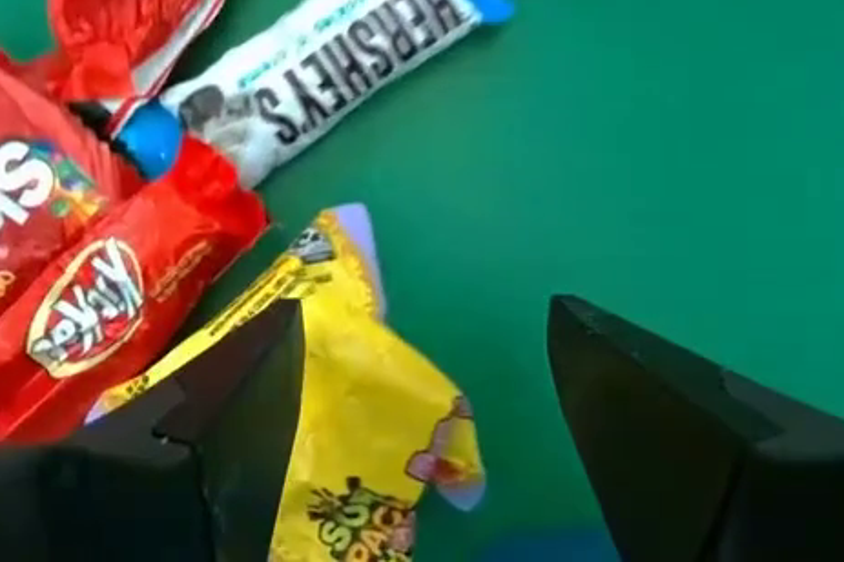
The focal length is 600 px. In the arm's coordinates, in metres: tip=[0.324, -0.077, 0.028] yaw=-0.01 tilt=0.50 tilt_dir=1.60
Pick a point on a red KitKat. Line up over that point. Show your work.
Red KitKat: at (86, 316)
Where the gripper would land: (413, 329)
Gap right in the image ≈ -0.070 m
Gap up in the image ≈ 0.002 m
Image right, in the arm's axes = (cos(yaw), sin(yaw)) = (cos(-0.01), sin(-0.01)) = (1.000, -0.010)
Image up, in the arm's axes = (-sin(yaw), cos(yaw)) = (0.010, 1.000)
Move = gap right × image right + gap up × image up = -0.070 × (1.000, -0.010) + 0.002 × (0.010, 1.000) = (-0.070, 0.003) m
New position = tip + move = (0.324, -0.077) + (-0.070, 0.003) = (0.254, -0.074) m
Length of the move = √((-0.070)² + 0.003²) = 0.070 m
Lined up already (within 0.02 m)? 0.070 ≥ 0.02, so no
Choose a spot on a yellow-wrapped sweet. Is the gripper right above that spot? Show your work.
Yellow-wrapped sweet: at (350, 426)
Where the gripper would land: (413, 329)
Gap right in the image ≈ -0.014 m
Gap up in the image ≈ -0.016 m
Image right, in the arm's axes = (cos(yaw), sin(yaw)) = (cos(-0.01), sin(-0.01)) = (1.000, -0.010)
Image up, in the arm's axes = (-sin(yaw), cos(yaw)) = (0.010, 1.000)
Move = gap right × image right + gap up × image up = -0.014 × (1.000, -0.010) + (-0.016) × (0.010, 1.000) = (-0.014, -0.016) m
New position = tip + move = (0.324, -0.077) + (-0.014, -0.016) = (0.310, -0.093) m
Length of the move = √((-0.014)² + (-0.016)²) = 0.021 m
Lined up (within 0.02 m)? 0.021 ≥ 0.02, so no
